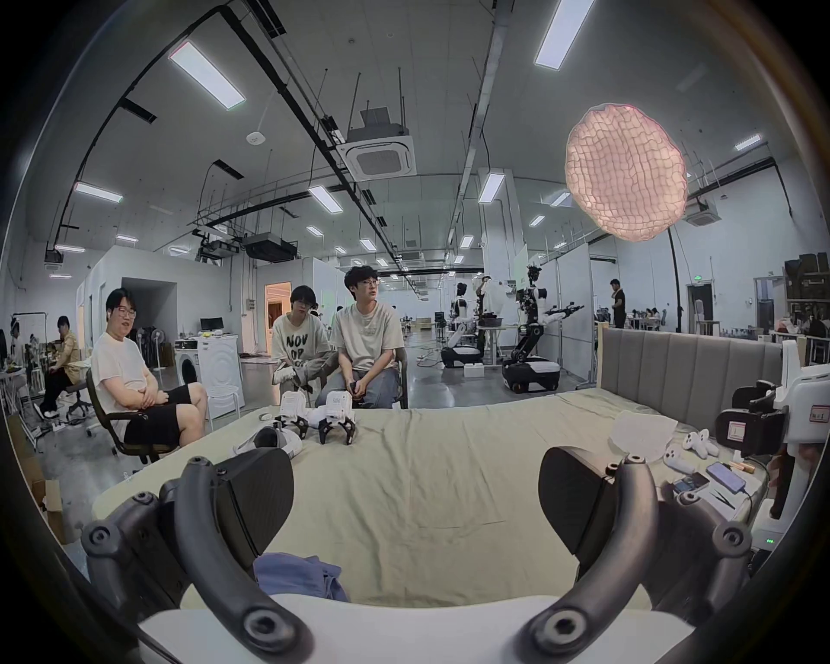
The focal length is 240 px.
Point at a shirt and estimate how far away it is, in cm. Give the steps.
Pixel: (364, 335)
Edge pixels: (340, 350), (395, 312)
Size in pixels = sqrt((395 - 340)**2 + (350 - 312)**2) = 67 px
Physical size ~ 47.7 cm
Depth = focal length * physical size / size in pixels = 240 * 47.7 / 67 = 170.9 cm
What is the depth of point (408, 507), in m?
0.49
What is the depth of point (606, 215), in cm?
111.5
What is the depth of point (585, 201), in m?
1.20
